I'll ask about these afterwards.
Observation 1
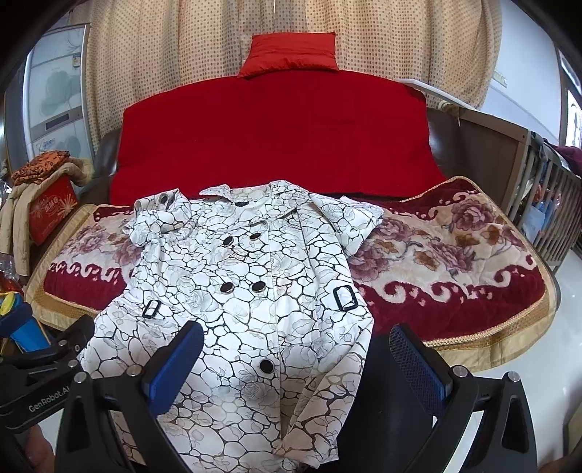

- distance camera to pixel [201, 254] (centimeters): 43
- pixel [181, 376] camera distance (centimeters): 8
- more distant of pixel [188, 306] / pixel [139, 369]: pixel [188, 306]
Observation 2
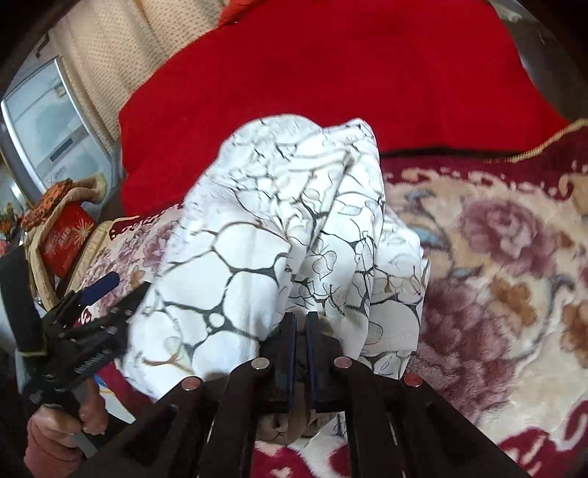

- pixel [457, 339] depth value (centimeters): 15
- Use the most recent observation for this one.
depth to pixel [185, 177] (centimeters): 54
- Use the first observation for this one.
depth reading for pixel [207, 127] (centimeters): 69
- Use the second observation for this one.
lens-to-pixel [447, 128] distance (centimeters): 29
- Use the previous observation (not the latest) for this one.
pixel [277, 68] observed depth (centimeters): 63
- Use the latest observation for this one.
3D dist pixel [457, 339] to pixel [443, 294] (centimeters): 5
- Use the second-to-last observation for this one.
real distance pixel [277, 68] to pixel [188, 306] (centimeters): 86
